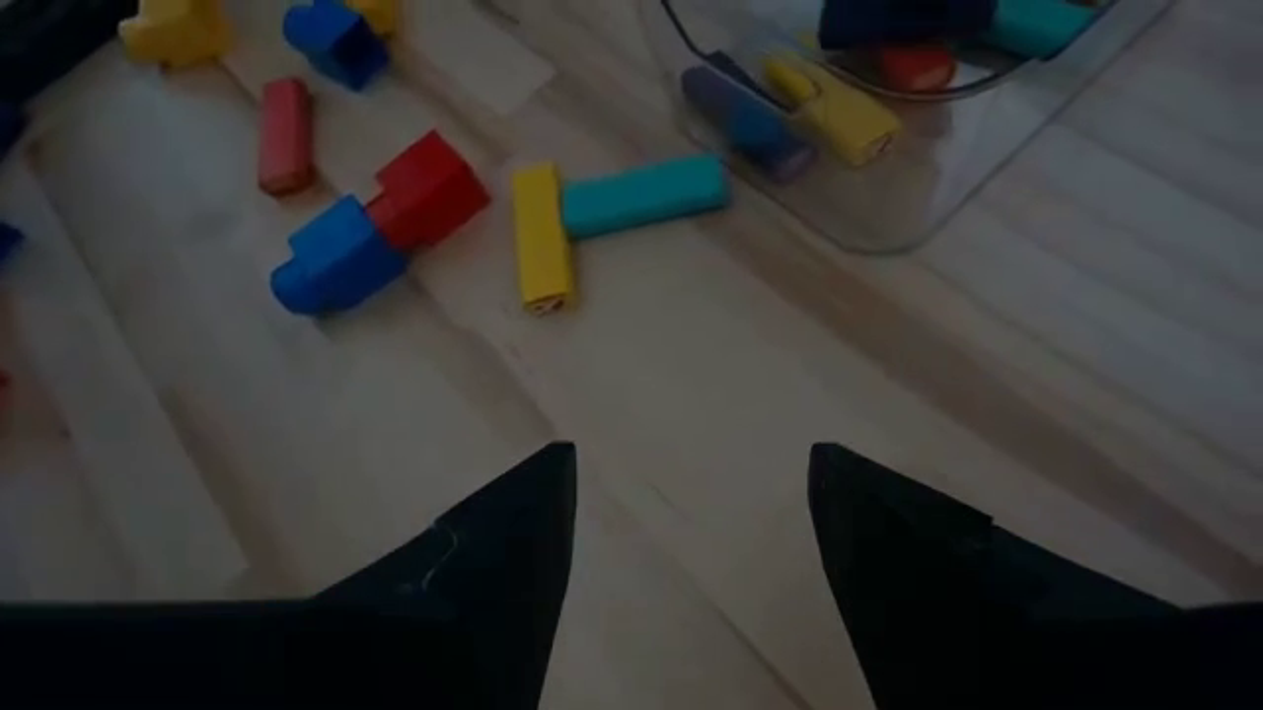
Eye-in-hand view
Please check if the yellow long block at [545, 269]'s width goes beyond 1.1cm. Format: JSON
=> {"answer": true}
How wide should I open the fingers to get around the cyan block at [677, 188]? [centimeters] Format: JSON
=> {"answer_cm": 2.7}
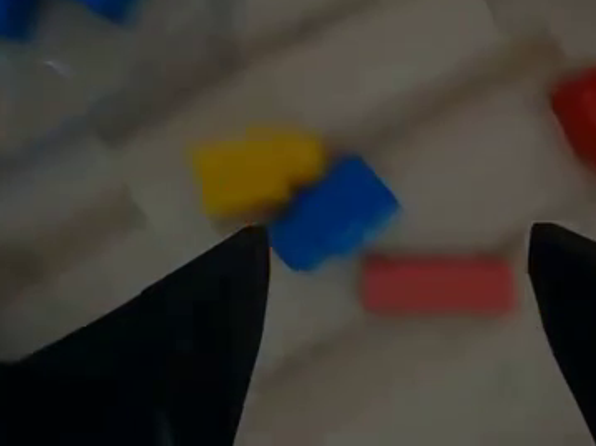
Please check if the blue block at [336, 216]'s width goes beyond 8cm. Format: JSON
=> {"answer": false}
How wide should I open the fingers to get around the red block at [412, 286]? [centimeters] Format: JSON
=> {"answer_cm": 2.8}
